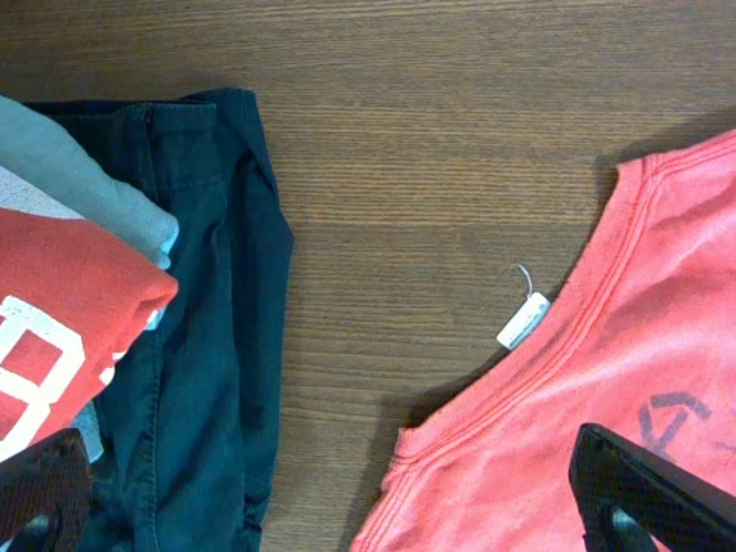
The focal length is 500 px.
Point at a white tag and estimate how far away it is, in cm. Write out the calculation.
Pixel: (523, 319)
Edge pixels: (504, 347), (543, 296)
Size in the image = sqrt((543 - 504)^2 + (347 - 296)^2) = 64 px
Actual size: about 3.3 cm
Distance = focal length * actual size / size in the image = 500 * 3.3 / 64 = 25.8 cm
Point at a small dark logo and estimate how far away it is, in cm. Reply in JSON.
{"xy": [670, 417], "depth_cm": 24.2}
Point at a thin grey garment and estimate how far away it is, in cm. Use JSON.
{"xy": [11, 138], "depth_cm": 20.0}
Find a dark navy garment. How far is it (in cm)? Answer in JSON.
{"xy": [203, 307], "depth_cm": 23.3}
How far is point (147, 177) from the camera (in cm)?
22.3
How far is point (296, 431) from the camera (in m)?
0.26
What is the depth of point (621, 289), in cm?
24.8
